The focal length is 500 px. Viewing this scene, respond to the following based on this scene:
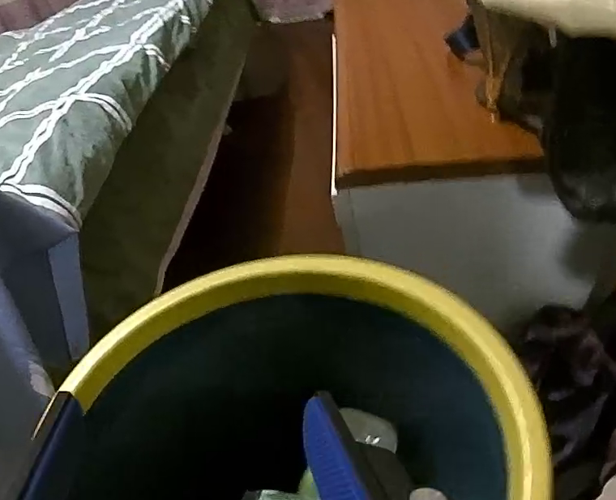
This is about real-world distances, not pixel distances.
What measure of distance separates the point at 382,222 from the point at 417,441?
0.316 m

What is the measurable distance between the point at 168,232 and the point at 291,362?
82.1 centimetres

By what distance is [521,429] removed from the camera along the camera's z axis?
17.9 cm

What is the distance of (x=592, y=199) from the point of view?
306mm

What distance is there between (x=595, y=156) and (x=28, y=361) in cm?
41.8

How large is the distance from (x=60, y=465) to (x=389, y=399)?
0.239 m

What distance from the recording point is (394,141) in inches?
22.21

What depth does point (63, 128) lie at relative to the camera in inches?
30.85

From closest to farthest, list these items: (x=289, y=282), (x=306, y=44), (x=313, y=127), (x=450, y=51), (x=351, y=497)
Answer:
(x=351, y=497)
(x=289, y=282)
(x=450, y=51)
(x=313, y=127)
(x=306, y=44)

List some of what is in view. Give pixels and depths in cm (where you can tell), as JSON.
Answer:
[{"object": "wooden desk", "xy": [408, 75], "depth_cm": 68.2}, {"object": "bed", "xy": [0, 104]}, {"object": "yellow-rimmed bin", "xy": [276, 275], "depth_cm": 26.6}]

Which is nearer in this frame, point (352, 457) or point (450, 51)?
point (352, 457)

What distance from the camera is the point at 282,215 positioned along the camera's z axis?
151.7cm

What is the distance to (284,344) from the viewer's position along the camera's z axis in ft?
0.941

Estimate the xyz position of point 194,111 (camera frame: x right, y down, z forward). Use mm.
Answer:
(-292, -376, 1282)

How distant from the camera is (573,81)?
26.7cm

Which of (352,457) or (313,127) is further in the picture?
(313,127)

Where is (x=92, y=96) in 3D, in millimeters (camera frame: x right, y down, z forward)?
(-405, -308, 873)

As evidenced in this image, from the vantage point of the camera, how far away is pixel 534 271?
593mm
